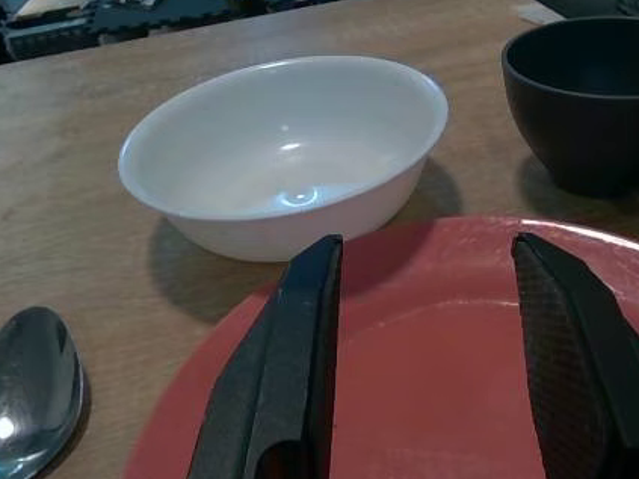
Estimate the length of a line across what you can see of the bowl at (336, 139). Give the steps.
Actual size ≈ 13.7 cm
Edges: (145, 204), (447, 102)
Apparent size = sqrt((447 - 145)^2 + (204 - 102)^2) = 319 px
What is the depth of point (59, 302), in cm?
27.8
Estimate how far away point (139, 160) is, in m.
0.276
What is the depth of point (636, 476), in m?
0.069
